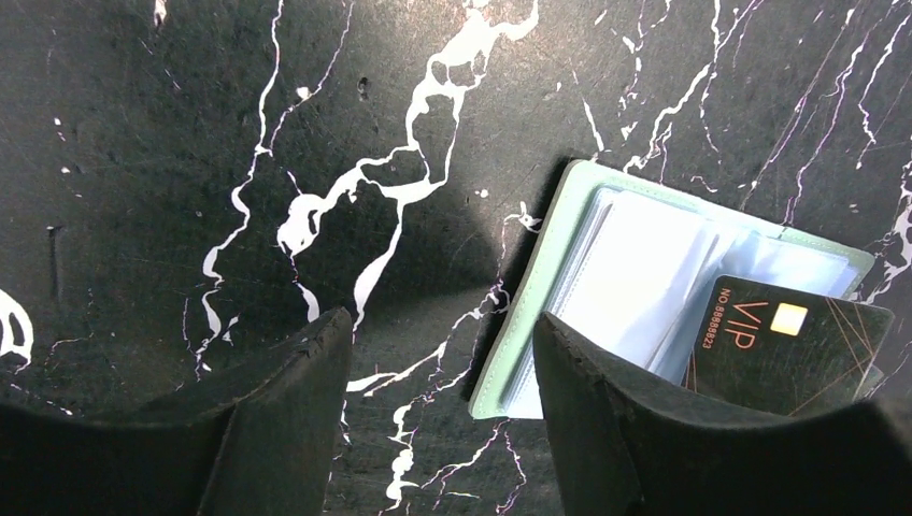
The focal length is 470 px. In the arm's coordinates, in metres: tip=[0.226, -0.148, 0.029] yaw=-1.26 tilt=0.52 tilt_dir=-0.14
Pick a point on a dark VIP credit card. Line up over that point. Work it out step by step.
Dark VIP credit card: pixel (786, 346)
Going straight down, the gripper lands at: (431, 297)
Error right in the picture ≈ 0.121 m
Error up in the picture ≈ -0.017 m
Picture right, in the arm's axes = (cos(yaw), sin(yaw)) = (cos(-1.26), sin(-1.26)) = (0.306, -0.952)
Picture up, in the arm's axes = (-sin(yaw), cos(yaw)) = (0.952, 0.306)
Move = error right × picture right + error up × picture up = 0.121 × (0.306, -0.952) + (-0.017) × (0.952, 0.306) = (0.021, -0.120) m
Goal = tip + move = (0.226, -0.148) + (0.021, -0.120) = (0.247, -0.268) m
Length of the move = √(0.021² + (-0.120)²) = 0.122 m
Lined up to begin with (within 0.02 m)? 0.122 ≥ 0.02, so no
